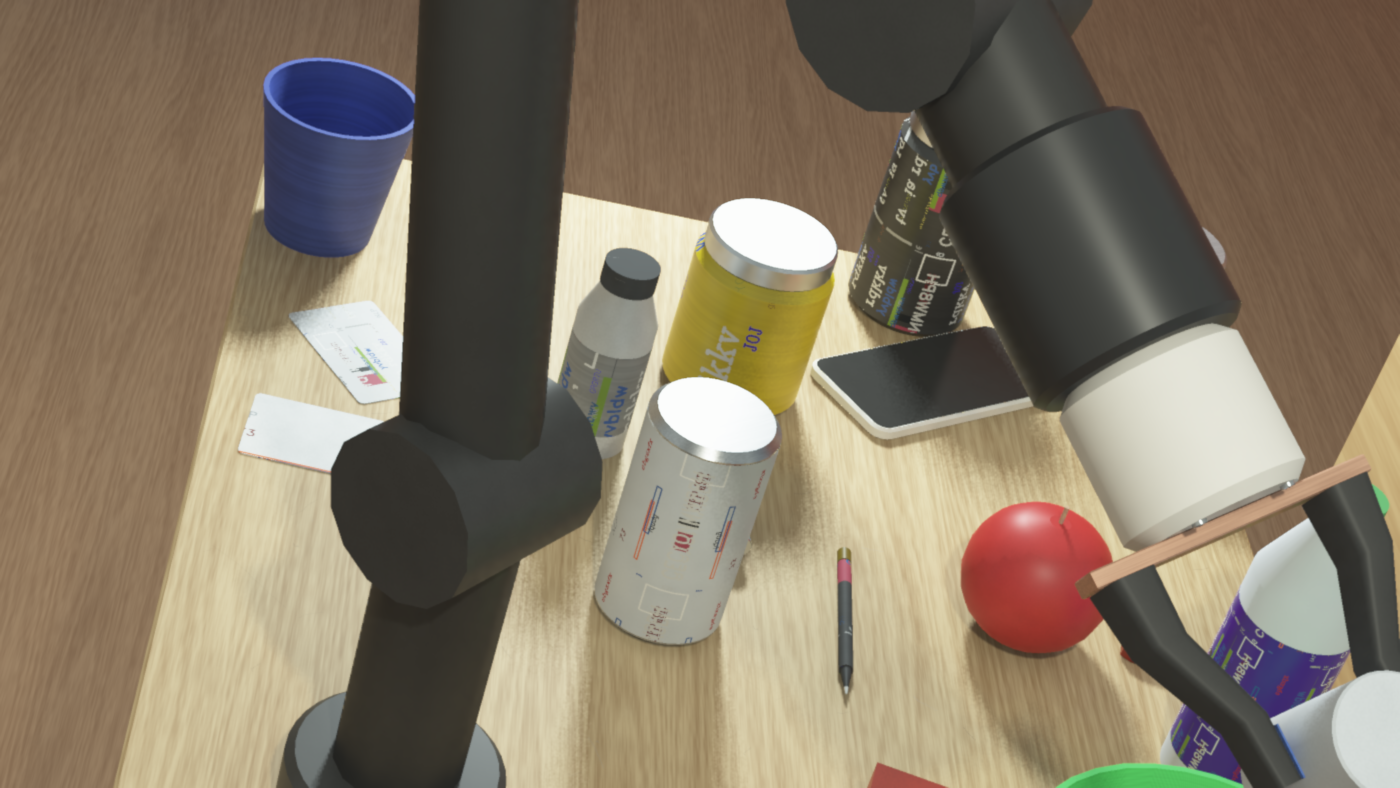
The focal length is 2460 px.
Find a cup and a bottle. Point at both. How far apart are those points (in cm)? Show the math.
Cup: pixel (325, 169), depth ≈ 137.3 cm
Bottle: pixel (613, 345), depth ≈ 128.2 cm
Gap in the image plane ≈ 19.2 cm
Depth gap = 137.3 - 128.2 = 9.1 cm
Distance = sqrt(gap in the image plane^2 + depth gap^2) = sqrt(19.2^2 + 9.1^2) = 21.2 cm
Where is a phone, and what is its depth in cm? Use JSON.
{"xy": [924, 382], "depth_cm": 145.7}
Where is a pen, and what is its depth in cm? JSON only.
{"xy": [845, 616], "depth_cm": 125.7}
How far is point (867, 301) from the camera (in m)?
1.507
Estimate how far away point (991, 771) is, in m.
1.199
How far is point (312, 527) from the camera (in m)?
1.219
